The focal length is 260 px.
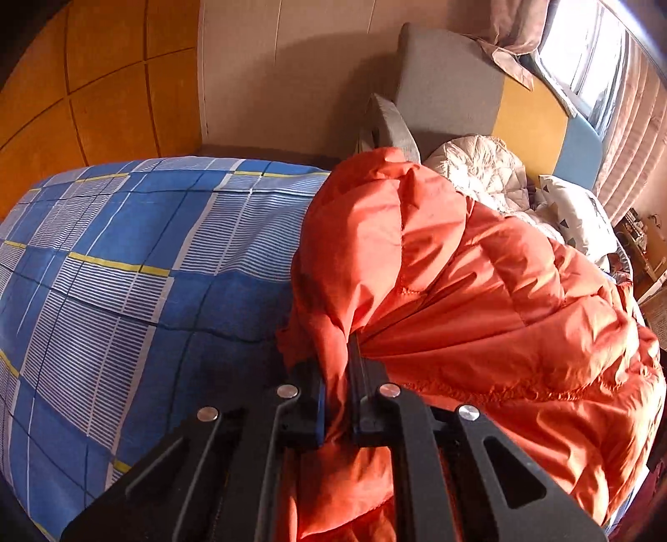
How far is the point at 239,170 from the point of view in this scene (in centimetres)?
27.3

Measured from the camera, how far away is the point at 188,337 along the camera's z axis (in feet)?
0.50

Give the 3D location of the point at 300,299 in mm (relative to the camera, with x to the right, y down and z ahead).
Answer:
(-14, 9, 109)

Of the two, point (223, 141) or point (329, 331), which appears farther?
point (223, 141)

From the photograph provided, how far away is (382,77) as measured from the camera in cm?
82.6

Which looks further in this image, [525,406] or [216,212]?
[216,212]

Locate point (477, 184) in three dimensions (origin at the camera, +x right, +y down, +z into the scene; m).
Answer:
(0.396, -0.260, 0.587)

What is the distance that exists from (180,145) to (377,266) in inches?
51.99

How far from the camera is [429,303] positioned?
0.13m

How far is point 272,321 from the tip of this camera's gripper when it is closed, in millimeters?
57

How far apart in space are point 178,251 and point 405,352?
0.637 ft

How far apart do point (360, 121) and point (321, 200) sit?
111.0 cm

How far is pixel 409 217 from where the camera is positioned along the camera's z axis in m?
0.13

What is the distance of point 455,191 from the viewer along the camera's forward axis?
0.15 meters

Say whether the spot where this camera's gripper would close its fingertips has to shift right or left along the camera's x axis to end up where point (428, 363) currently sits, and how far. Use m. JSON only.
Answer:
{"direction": "right", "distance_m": 0.048}

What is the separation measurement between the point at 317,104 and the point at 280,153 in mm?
336

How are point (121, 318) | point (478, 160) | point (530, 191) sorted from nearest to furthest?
point (121, 318) < point (478, 160) < point (530, 191)

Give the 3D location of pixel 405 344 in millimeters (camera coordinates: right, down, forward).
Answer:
(37, 33, 123)

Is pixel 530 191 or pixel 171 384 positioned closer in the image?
pixel 171 384

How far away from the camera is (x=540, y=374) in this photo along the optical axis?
10.1cm

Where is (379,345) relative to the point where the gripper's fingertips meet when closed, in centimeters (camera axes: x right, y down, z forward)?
(2.4, -0.2, -0.5)

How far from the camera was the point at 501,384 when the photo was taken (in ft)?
0.35

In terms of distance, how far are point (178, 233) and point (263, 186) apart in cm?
10.2

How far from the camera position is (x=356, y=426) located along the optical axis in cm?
6.5

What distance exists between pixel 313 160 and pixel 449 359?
1280 mm

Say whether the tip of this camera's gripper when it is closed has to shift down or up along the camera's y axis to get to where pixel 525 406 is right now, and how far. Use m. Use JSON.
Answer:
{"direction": "down", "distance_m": 0.034}

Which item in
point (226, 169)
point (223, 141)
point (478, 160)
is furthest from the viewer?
point (223, 141)
